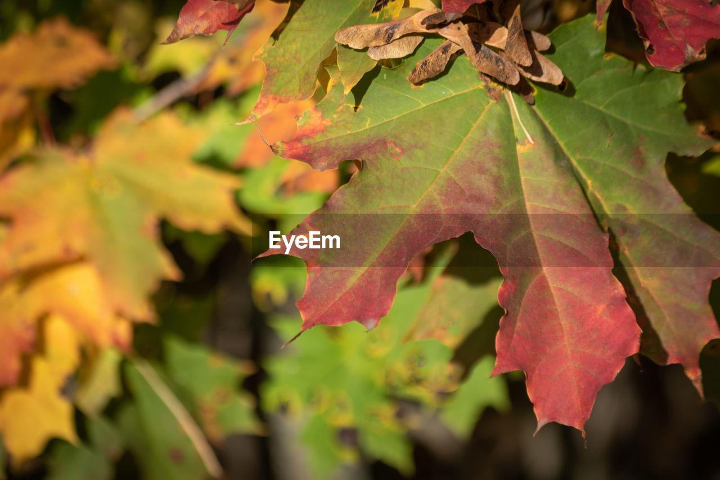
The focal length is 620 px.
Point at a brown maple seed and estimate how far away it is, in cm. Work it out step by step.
Pixel: (433, 63)
Edge pixels: (411, 81), (457, 44)
Size in the image = √((457 − 411)² + (81 − 44)²) = 59 px
Actual size ≈ 1.9 cm
Depth = focal length × actual size / size in the image = 620 × 1.9 / 59 = 20.0 cm
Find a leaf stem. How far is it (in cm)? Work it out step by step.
Pixel: (517, 114)
Edge pixels: (506, 90), (531, 143)
Size in the image = √((531 − 506)² + (143 − 90)²) = 59 px
Actual size ≈ 2.0 cm
Depth = focal length × actual size / size in the image = 620 × 2.0 / 59 = 21.0 cm
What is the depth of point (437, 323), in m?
0.267
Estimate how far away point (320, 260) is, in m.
0.193
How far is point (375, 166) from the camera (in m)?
0.198
